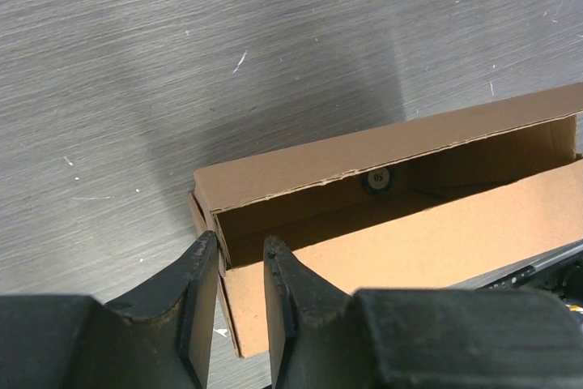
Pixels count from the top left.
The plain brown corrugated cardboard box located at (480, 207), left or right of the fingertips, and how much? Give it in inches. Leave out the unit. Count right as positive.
6
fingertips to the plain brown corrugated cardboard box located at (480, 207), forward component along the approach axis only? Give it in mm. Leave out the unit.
51
